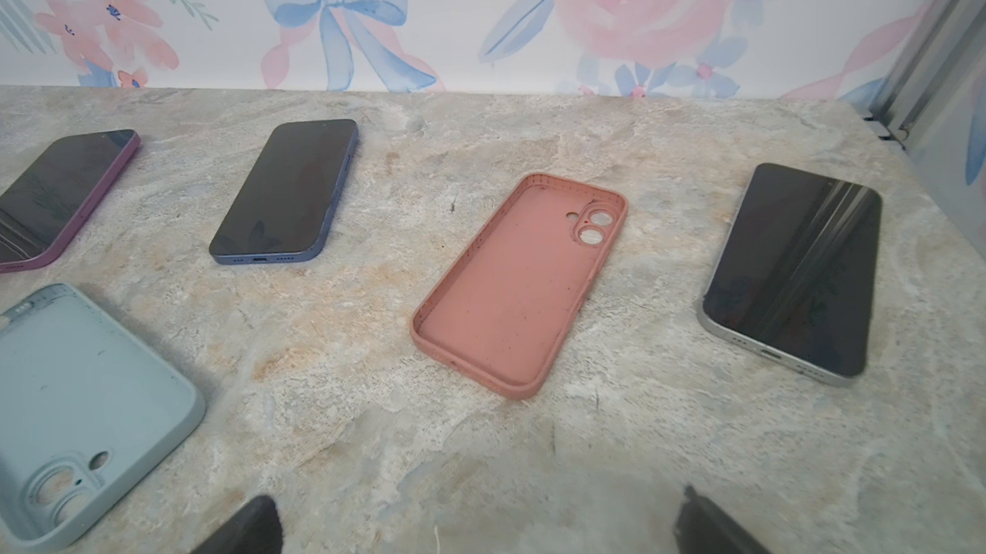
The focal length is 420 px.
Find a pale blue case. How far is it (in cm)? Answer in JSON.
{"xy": [50, 412], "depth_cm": 20.6}
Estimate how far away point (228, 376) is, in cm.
21.4
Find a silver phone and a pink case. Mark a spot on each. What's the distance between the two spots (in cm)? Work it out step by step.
Silver phone: pixel (793, 269), depth: about 22.6 cm
Pink case: pixel (518, 284), depth: about 23.9 cm
Difference across the image: about 14.8 cm
Depth difference = 23.9 - 22.6 = 1.3 cm
Straight-line distance = sqrt(difference across the image^2 + depth difference^2) = sqrt(14.8^2 + 1.3^2) = 14.9 cm
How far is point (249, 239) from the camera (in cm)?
26.9
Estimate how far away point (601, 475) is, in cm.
17.4
